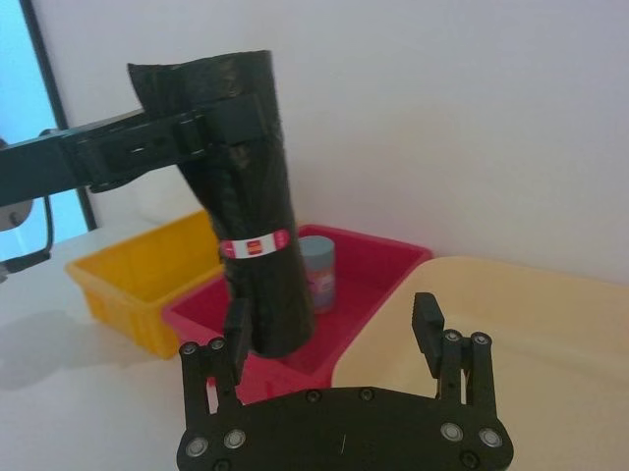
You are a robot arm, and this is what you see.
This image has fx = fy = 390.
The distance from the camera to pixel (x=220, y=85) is 0.157 m.
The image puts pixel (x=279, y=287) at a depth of 0.209 m.
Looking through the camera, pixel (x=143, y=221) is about 0.771 m away.
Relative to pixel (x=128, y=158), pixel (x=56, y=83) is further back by 0.645 m.
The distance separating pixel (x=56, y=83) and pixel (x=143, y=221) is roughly 0.352 m.
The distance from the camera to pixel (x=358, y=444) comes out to 0.099 m.
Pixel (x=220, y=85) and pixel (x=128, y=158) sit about 0.048 m from each other.
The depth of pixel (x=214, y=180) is 0.178 m.
